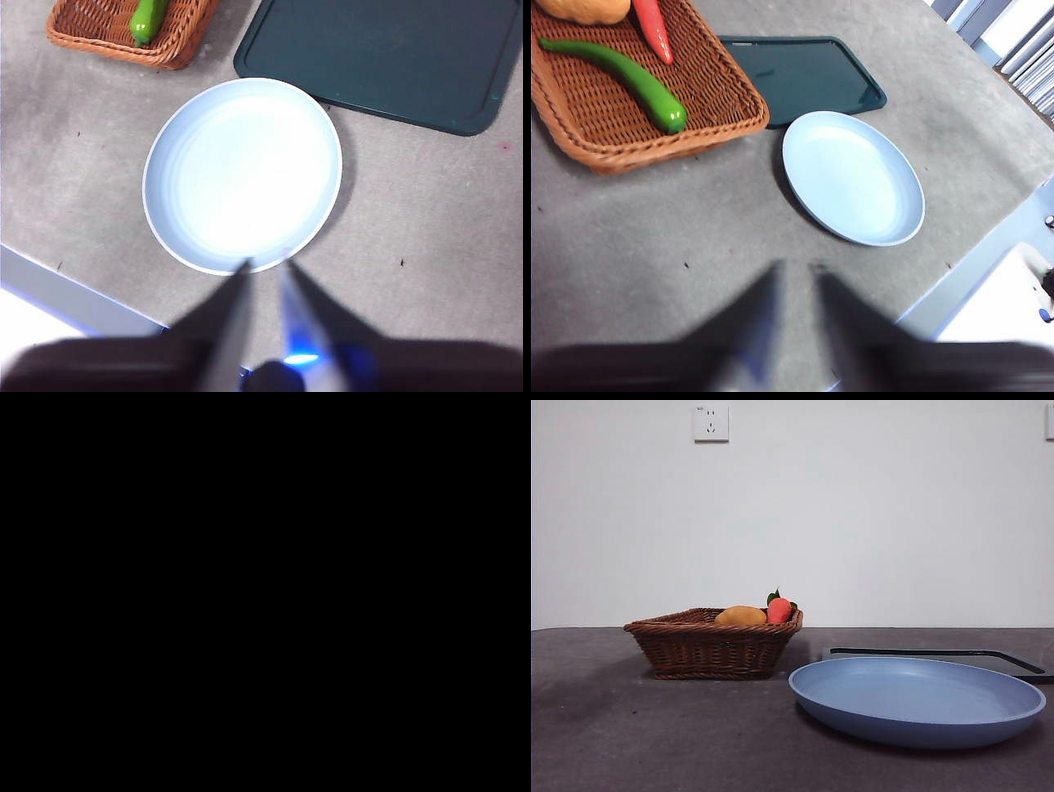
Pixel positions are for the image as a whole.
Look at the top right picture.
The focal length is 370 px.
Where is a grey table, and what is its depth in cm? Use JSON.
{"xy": [653, 237], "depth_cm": 32.4}
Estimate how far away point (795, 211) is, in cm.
40.9
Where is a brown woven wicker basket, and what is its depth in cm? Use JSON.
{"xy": [723, 90], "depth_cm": 40.3}
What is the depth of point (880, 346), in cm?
6.0
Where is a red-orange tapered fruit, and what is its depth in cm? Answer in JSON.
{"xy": [653, 28], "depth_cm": 41.5}
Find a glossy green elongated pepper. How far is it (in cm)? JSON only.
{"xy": [621, 73], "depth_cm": 36.6}
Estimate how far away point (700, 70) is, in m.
0.416
